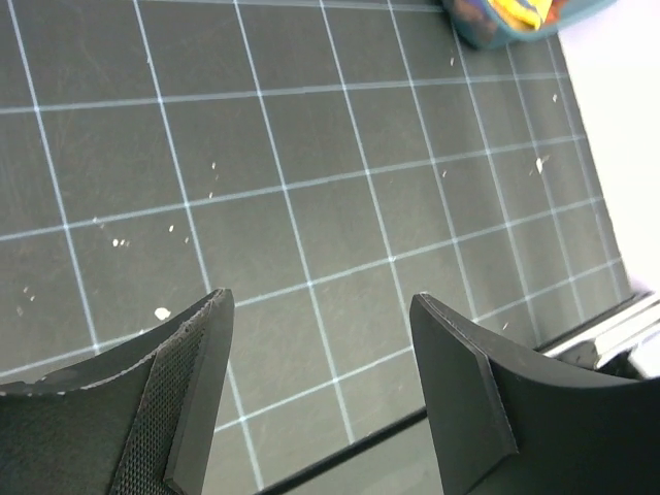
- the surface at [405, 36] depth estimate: 54.4 centimetres
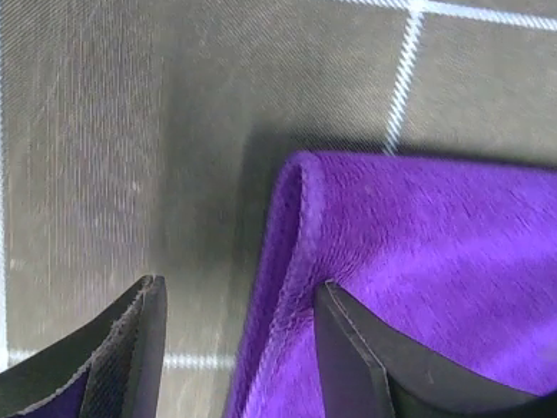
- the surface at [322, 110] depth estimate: 15.3 centimetres
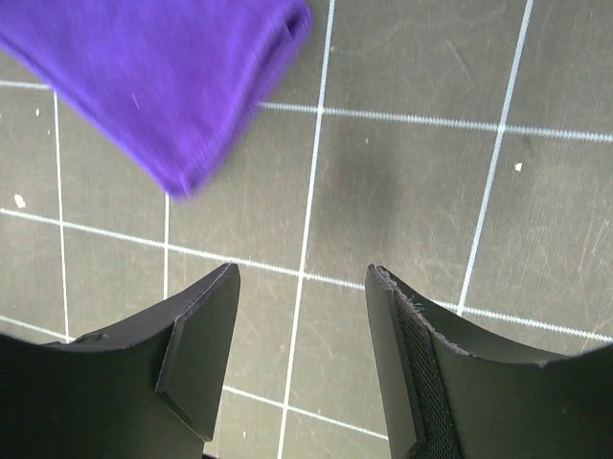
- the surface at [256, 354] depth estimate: 28.3 centimetres
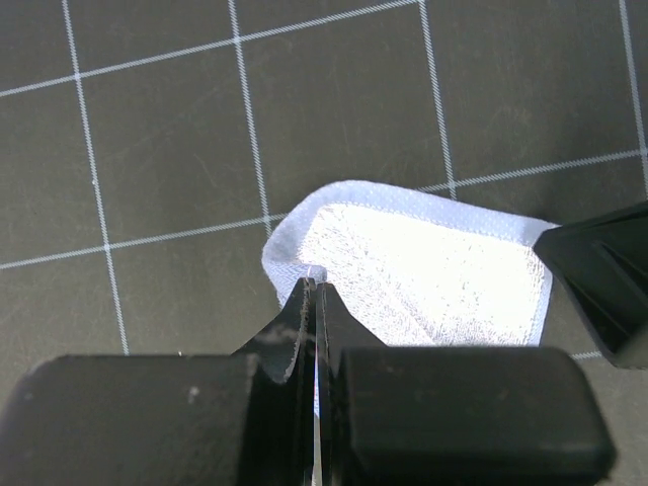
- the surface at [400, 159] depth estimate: 22.8 centimetres
